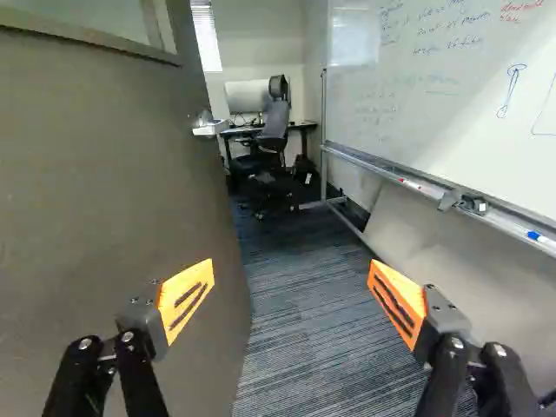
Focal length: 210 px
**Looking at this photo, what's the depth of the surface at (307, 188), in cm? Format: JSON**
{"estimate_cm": 275.1}

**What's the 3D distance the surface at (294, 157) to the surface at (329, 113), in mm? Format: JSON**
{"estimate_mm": 1599}

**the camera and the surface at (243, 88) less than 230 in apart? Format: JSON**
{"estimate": true}

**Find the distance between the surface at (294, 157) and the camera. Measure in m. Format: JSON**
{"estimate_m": 3.268}

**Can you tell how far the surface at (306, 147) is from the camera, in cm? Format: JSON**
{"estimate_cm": 317.8}

